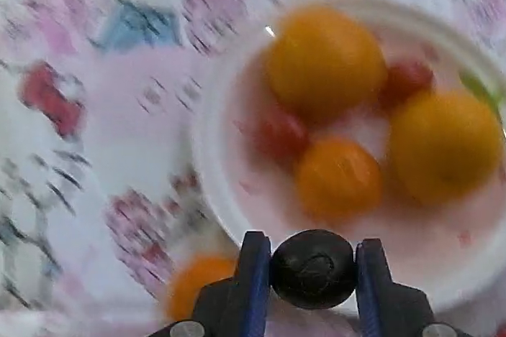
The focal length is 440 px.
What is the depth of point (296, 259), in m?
0.11
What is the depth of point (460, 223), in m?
0.24
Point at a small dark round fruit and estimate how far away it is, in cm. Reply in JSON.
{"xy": [314, 277], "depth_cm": 11.1}
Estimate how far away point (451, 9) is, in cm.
30.7
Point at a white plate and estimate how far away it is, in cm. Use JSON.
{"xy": [459, 253], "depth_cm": 22.5}
